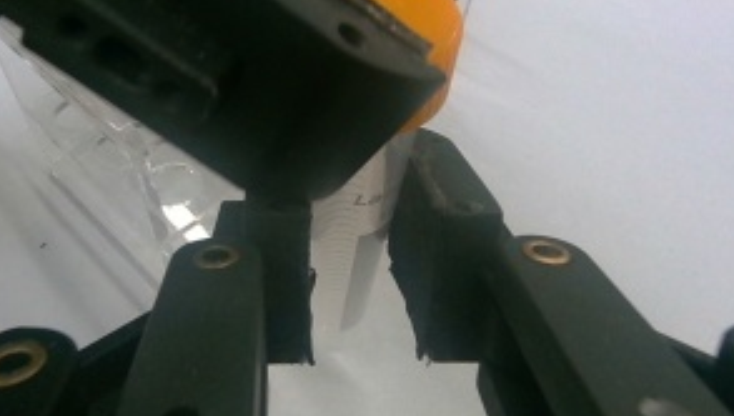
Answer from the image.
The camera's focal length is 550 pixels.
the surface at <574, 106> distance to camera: 25.9 cm
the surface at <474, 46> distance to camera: 27.8 cm
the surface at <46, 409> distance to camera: 5.0 cm
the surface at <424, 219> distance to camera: 8.2 cm
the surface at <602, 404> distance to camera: 5.2 cm
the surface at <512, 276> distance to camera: 7.2 cm
